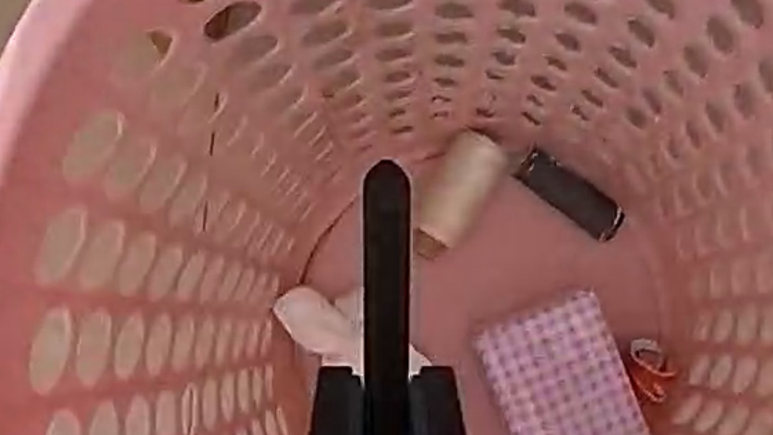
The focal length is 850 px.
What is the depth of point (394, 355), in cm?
11.6
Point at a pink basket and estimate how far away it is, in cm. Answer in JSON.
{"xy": [50, 25], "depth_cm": 14.3}
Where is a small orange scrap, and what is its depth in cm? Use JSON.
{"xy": [653, 363], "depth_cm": 33.7}
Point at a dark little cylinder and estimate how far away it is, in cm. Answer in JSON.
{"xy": [570, 194], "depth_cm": 34.9}
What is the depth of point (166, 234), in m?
0.214
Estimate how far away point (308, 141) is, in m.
0.284
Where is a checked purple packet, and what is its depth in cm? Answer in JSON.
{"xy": [563, 391], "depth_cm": 32.2}
